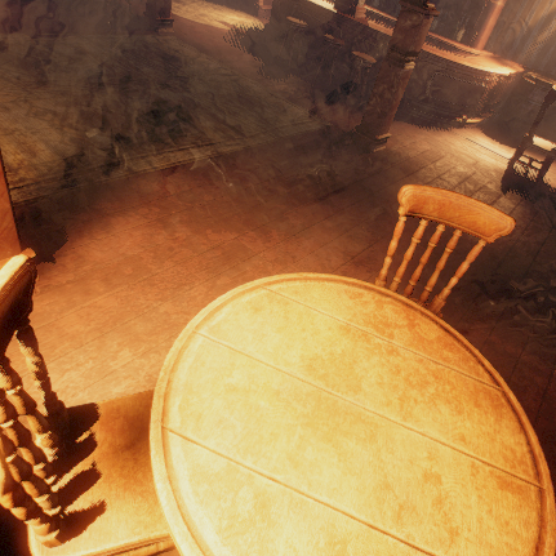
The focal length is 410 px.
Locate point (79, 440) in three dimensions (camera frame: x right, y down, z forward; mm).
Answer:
(-673, 553, 1474)

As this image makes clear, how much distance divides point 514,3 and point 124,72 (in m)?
7.41

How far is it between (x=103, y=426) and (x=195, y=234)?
1949 millimetres

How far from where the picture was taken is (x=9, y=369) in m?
1.11

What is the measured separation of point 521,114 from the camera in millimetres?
7013

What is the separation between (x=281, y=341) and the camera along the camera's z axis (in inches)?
63.1

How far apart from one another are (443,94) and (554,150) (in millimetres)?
2039

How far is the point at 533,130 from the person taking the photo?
18.0ft

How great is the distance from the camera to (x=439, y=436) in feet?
4.69

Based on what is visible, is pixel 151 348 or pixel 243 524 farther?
pixel 151 348

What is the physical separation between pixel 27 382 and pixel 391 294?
1.83 m

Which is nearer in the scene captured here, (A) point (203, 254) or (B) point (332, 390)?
(B) point (332, 390)

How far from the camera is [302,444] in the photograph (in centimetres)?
131

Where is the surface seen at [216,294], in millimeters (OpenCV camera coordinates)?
(-409, 110, 2836)

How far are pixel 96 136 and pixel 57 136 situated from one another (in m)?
0.31

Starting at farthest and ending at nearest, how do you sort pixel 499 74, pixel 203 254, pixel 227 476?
pixel 499 74
pixel 203 254
pixel 227 476

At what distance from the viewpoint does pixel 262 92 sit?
5910mm

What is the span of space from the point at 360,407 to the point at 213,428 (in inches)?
20.3

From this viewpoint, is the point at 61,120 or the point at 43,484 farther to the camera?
the point at 61,120

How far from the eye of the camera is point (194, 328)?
61.6 inches

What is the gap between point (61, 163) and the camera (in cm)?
351

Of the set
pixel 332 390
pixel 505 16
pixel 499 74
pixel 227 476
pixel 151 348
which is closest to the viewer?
pixel 227 476

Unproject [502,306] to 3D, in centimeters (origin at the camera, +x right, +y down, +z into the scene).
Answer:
(194, 24, 344)
